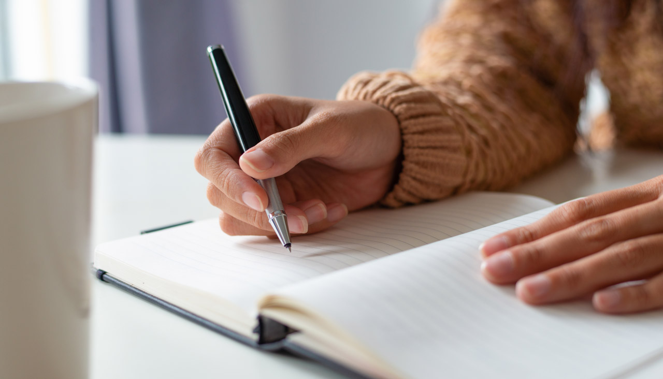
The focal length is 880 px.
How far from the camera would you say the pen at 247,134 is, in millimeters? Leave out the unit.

513

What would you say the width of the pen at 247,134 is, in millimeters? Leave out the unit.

13

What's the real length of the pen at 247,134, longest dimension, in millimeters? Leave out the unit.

128

